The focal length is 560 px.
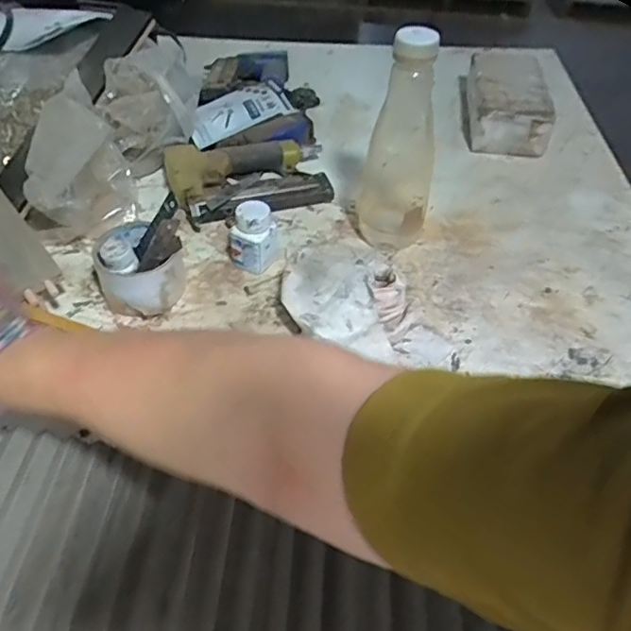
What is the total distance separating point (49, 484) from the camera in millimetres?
370

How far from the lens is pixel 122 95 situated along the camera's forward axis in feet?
2.26

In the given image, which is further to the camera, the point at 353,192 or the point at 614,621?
the point at 353,192

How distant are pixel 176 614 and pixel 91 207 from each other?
0.49m

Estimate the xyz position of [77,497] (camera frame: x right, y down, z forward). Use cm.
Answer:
(-15.4, 11.7, 36.4)

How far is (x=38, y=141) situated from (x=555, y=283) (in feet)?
1.94

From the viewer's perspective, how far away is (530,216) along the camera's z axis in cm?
73.8

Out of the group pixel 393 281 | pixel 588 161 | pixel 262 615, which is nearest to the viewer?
pixel 262 615

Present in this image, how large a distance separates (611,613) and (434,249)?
54.6cm

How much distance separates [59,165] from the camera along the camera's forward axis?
610 mm

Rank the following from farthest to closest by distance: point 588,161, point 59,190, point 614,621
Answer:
point 588,161 → point 59,190 → point 614,621

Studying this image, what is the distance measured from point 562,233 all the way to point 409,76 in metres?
0.28

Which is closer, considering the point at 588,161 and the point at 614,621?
the point at 614,621

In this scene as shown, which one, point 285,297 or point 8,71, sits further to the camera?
point 8,71

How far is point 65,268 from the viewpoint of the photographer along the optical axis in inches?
24.96

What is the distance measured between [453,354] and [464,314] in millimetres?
62

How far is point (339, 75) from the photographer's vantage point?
113.5 cm

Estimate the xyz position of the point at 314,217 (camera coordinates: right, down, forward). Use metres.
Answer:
(-0.002, -0.127, 0.732)

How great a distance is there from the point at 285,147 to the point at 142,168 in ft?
0.63

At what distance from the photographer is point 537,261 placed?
66.3 cm

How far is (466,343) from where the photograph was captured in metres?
0.56

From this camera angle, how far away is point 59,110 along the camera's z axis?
62.2 centimetres

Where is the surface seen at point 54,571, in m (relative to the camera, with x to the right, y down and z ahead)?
(-0.155, 0.152, 0.335)
